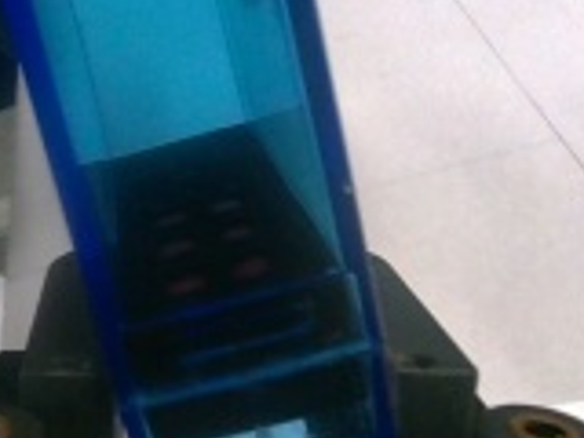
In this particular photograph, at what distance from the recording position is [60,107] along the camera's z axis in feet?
0.233

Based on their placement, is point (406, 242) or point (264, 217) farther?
point (406, 242)

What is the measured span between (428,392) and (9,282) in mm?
228

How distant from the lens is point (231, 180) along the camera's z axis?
0.076 meters

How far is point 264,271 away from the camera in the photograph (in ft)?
0.251

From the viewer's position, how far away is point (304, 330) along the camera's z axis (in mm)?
76

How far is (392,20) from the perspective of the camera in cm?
35.7

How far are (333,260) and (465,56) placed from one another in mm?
268

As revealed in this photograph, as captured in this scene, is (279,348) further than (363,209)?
No

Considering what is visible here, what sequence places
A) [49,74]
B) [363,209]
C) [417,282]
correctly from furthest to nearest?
[363,209], [417,282], [49,74]

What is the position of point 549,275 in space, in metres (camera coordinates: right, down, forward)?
(0.073, 0.017, 0.246)

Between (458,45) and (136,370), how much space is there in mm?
284

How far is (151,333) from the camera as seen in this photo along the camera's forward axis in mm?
76

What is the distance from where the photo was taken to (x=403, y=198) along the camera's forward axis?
277mm

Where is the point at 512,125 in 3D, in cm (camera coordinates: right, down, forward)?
(7.4, -3.2, 29.6)

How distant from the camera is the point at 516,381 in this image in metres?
0.222

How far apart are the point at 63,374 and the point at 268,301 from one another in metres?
0.021
